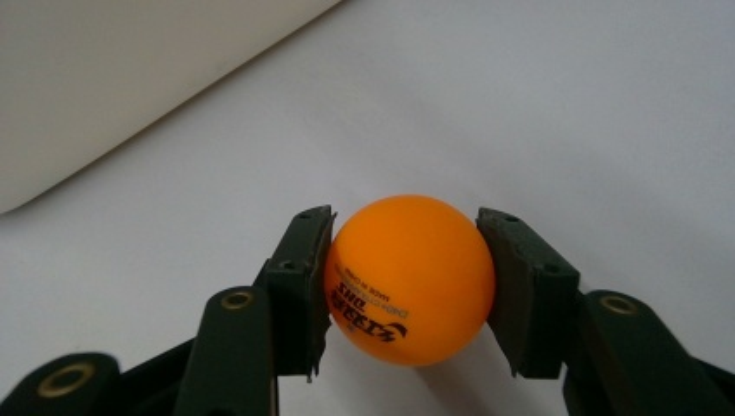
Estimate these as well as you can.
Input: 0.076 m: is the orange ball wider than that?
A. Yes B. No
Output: B
